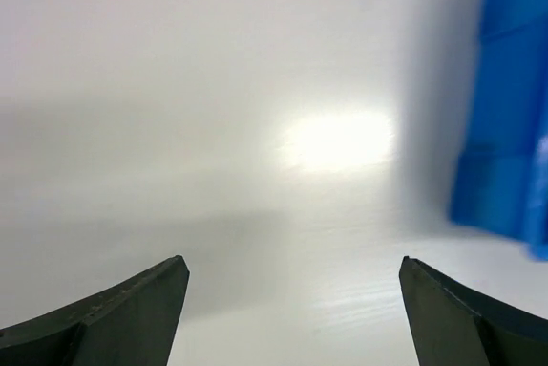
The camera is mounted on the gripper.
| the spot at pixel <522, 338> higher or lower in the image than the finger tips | lower |
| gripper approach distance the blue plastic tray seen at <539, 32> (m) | 0.134 |
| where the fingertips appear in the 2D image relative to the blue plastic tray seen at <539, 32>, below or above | below |
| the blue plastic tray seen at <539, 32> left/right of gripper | right |
